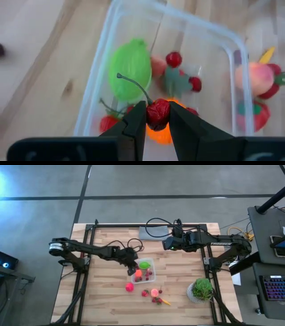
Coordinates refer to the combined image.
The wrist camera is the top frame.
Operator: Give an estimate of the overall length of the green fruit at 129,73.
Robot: 2.8 inches
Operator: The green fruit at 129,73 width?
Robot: 1.8 inches
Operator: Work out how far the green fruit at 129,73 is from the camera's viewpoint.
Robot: 5.8 inches
